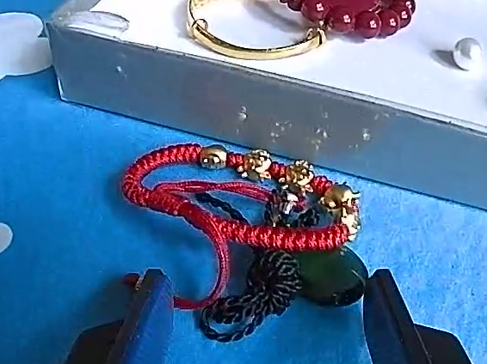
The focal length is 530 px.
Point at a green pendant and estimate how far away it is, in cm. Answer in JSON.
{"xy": [331, 277], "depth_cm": 13.1}
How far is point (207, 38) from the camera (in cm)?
20.7
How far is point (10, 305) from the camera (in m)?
0.126
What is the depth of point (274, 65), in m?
0.205
